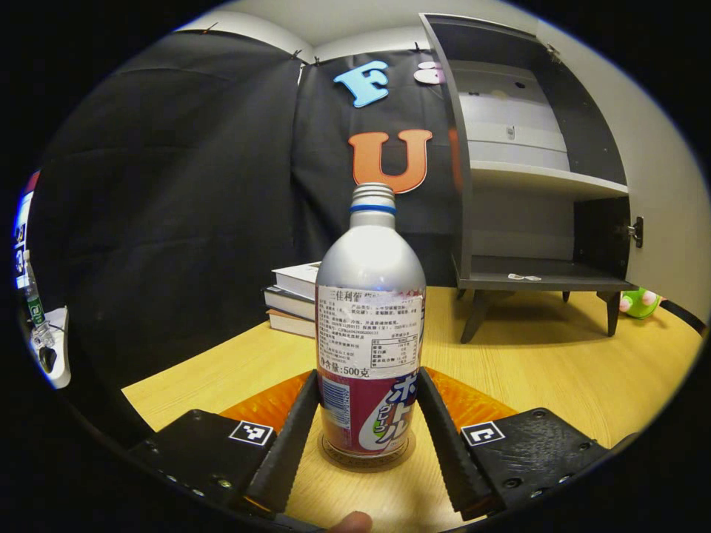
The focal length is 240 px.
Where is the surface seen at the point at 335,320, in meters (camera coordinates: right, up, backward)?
(-0.009, -0.028, -0.105)

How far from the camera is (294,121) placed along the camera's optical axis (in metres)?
0.793

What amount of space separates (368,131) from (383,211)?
0.839 meters

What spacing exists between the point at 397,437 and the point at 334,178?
0.847 m

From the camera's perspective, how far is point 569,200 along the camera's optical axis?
0.393m

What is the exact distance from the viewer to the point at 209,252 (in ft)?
2.228

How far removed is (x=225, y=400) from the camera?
218mm

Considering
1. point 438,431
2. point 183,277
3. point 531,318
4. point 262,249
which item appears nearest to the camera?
point 438,431

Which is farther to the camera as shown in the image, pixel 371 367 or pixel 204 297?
pixel 204 297

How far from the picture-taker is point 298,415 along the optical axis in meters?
0.088

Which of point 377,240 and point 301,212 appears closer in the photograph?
point 377,240

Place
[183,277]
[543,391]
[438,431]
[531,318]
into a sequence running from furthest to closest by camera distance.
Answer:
1. [183,277]
2. [531,318]
3. [543,391]
4. [438,431]

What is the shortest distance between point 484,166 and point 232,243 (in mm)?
752

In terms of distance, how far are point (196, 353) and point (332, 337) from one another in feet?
2.898

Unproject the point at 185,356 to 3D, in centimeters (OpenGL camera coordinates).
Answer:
(-64.4, -37.2, -65.6)

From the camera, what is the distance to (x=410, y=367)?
0.105m

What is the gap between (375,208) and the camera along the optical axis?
11.8 cm

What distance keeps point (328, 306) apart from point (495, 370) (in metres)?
0.303

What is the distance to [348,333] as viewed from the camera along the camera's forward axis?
0.332 feet

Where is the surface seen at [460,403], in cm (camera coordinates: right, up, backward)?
(4.9, -7.5, -8.9)

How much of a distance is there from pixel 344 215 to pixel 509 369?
715 millimetres

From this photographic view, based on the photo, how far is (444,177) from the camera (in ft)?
2.224

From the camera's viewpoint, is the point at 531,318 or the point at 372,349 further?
the point at 531,318
